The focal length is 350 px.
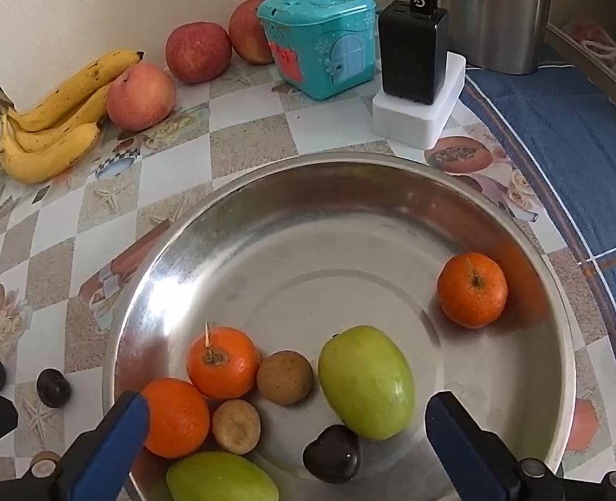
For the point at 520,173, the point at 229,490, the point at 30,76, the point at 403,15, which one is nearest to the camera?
the point at 229,490

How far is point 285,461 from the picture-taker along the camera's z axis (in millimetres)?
149

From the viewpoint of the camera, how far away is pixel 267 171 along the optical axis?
204mm

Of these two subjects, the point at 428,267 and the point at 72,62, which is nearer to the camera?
the point at 428,267

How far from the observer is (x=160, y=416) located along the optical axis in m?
0.132

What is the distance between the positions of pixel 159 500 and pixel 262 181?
0.180m

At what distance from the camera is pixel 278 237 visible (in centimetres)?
21.4

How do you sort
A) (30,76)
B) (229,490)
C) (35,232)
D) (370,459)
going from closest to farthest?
(229,490) → (370,459) → (35,232) → (30,76)

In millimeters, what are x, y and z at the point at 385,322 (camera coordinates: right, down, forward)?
(41, 37, 180)

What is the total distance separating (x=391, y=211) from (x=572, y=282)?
0.405ft

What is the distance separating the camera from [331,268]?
0.660ft

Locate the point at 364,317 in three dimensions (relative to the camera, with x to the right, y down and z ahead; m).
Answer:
(0.031, 0.035, 0.183)

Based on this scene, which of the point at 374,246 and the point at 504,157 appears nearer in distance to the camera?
the point at 374,246

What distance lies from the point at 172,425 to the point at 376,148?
22.0 centimetres

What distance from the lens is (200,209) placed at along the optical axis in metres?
0.197

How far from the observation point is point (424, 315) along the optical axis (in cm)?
17.8

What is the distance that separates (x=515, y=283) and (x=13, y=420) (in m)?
0.268

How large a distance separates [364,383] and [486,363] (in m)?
0.074

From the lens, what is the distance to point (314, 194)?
209mm

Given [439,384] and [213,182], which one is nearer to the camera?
[439,384]

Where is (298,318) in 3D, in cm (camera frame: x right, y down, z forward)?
(-0.5, 3.7, 18.9)

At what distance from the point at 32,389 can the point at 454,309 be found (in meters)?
0.291

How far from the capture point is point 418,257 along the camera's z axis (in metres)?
0.194
